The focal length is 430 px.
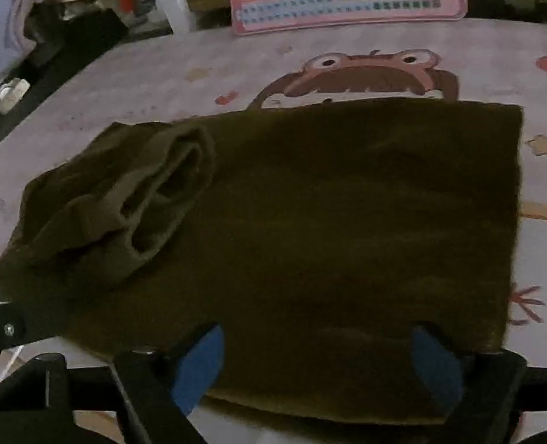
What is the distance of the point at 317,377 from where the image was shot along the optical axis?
0.185m

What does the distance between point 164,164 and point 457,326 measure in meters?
0.209

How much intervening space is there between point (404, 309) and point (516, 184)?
95 millimetres

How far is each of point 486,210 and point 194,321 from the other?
0.558 ft

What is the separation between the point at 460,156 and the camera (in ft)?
0.772

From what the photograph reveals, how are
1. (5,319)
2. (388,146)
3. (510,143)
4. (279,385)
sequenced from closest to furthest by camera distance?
(5,319) → (279,385) → (510,143) → (388,146)

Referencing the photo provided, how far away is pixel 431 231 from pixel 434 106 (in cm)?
8.2

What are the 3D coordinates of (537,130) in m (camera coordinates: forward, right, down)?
(0.279, 0.194, -0.069)

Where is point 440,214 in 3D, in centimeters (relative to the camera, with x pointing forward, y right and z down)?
(23.2, 9.2, -0.4)

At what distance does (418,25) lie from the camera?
45.3 cm

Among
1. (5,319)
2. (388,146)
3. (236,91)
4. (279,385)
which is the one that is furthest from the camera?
(236,91)

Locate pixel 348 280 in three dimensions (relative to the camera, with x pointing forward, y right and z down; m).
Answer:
(0.219, 0.038, 0.029)

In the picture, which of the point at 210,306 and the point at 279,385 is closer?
the point at 279,385

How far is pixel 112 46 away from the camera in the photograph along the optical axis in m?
0.775

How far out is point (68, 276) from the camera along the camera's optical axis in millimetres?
270

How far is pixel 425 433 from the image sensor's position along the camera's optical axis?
16.1 cm

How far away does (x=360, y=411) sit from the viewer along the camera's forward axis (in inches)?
6.59

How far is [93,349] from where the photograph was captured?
0.244 meters

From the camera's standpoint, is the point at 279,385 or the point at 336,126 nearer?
the point at 279,385

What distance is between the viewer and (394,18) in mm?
469

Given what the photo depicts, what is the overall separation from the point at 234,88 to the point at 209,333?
1.255ft

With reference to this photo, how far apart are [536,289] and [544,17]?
425 mm
